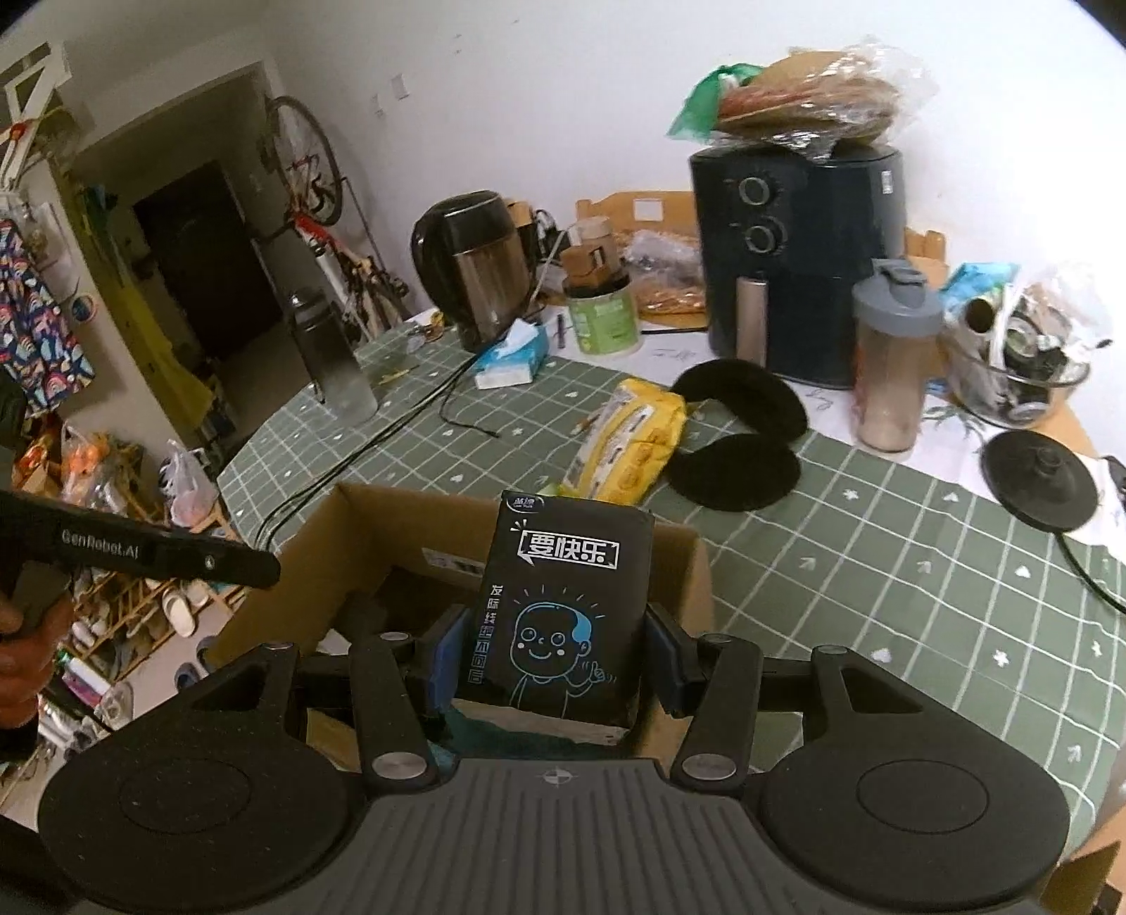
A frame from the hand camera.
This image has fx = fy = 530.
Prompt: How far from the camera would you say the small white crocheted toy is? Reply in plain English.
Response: The camera can't see the small white crocheted toy from here.

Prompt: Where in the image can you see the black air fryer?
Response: (795, 267)

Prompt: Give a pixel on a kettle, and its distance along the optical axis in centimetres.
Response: (478, 267), 78.5 centimetres

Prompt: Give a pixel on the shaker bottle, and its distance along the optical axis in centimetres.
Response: (893, 366), 39.5 centimetres

